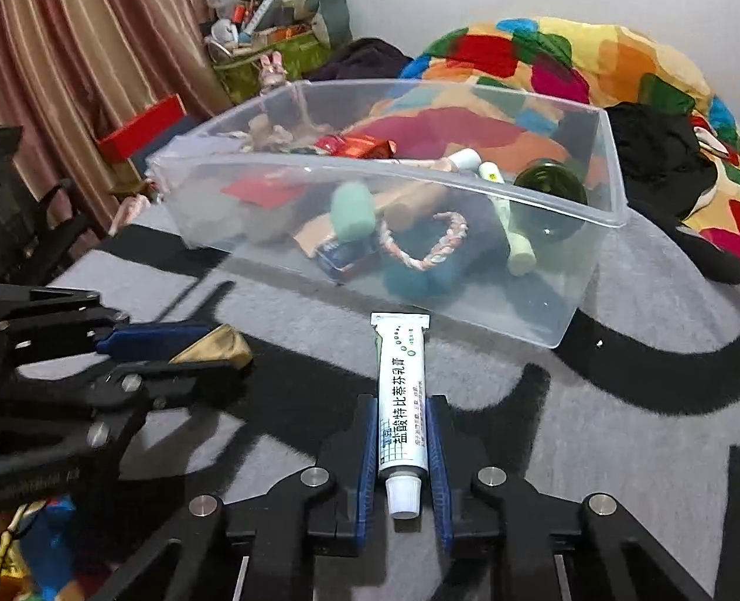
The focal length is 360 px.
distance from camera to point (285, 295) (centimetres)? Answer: ~19.0 centimetres.
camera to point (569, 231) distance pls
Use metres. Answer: ~0.103 metres.
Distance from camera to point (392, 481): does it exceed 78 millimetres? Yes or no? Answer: Yes.
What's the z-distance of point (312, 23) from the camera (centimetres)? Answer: ~140.9 centimetres.
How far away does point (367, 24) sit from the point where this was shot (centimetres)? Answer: ~145.0 centimetres.
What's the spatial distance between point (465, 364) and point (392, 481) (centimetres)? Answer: ~6.4 centimetres.
